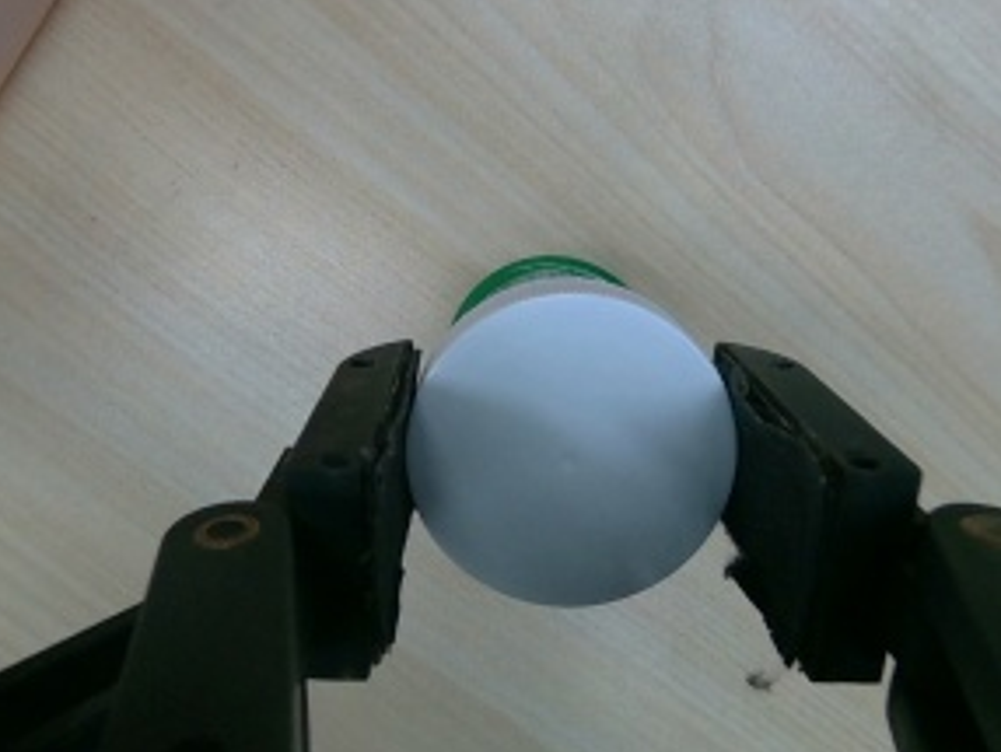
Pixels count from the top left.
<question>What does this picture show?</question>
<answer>A black gripper has its two jaws around a round item with a white top and some green below it, over a pale wood-grain surface.</answer>
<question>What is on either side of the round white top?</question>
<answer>Black gripper jaws</answer>
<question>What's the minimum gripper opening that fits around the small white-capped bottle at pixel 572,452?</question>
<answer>3.7 centimeters</answer>
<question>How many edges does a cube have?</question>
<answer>12 edges</answer>
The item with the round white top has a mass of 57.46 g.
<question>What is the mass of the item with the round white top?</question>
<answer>57.46 g</answer>
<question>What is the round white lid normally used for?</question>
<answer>Closing a container</answer>
